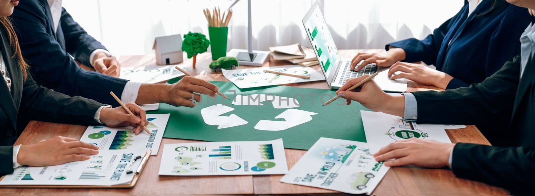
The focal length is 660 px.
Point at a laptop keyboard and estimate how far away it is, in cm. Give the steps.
Location: (356, 74)
Opposite edges: (340, 76), (377, 66)
Size in pixels = √((377 - 340)² + (76 - 66)²) = 38 px
Actual size ≈ 12.0 cm
Depth = focal length · actual size / size in pixels = 660 · 12.0 / 38 = 208.4 cm
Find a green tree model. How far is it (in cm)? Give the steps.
Location: (195, 45)
Opposite edges: (193, 67), (198, 32)
Size in pixels = √((198 - 193)² + (67 - 32)²) = 35 px
Actual size ≈ 11.5 cm
Depth = focal length · actual size / size in pixels = 660 · 11.5 / 35 = 216.9 cm
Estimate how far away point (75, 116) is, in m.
1.64
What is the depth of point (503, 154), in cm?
140.7
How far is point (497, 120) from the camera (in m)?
1.69
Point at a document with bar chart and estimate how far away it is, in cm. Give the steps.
Location: (224, 158)
Opposite edges: (162, 159), (285, 157)
Size in pixels = √((285 - 162)² + (159 - 157)²) = 123 px
Actual size ≈ 27.2 cm
Depth = focal length · actual size / size in pixels = 660 · 27.2 / 123 = 146.0 cm
